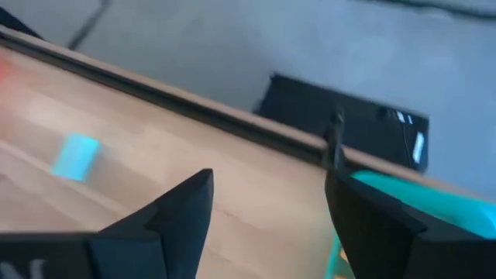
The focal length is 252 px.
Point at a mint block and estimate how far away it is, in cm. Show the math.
Position in the image: (74, 157)
Endpoints: (66, 177), (86, 136)
Apparent size = sqrt((86 - 66)^2 + (177 - 136)^2) = 46 px
Physical size: about 6.2 cm
Depth = focal length * physical size / apparent size = 252 * 6.2 / 46 = 34.0 cm
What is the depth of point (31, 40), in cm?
47.0
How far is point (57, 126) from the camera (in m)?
0.408
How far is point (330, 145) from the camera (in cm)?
30.0
